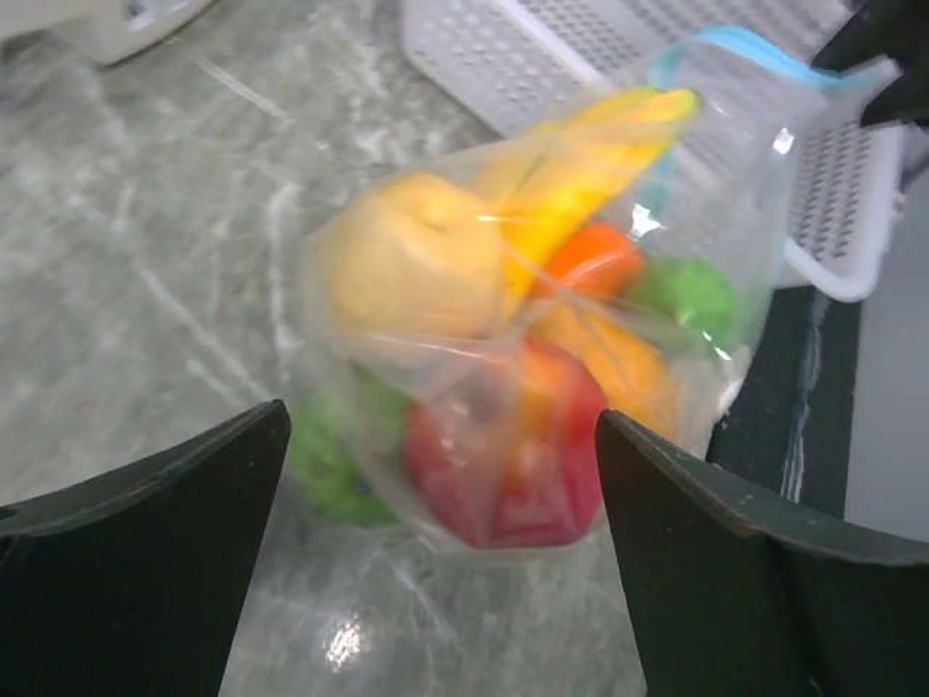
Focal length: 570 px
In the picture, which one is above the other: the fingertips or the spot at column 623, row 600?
The fingertips.

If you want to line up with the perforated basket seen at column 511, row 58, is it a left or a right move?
Right.

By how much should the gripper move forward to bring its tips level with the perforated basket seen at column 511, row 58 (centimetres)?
23.2 centimetres.

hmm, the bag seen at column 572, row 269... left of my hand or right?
Right.

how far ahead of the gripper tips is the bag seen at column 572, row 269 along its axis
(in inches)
3.7 inches.

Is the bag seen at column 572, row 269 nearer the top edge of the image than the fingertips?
Yes.

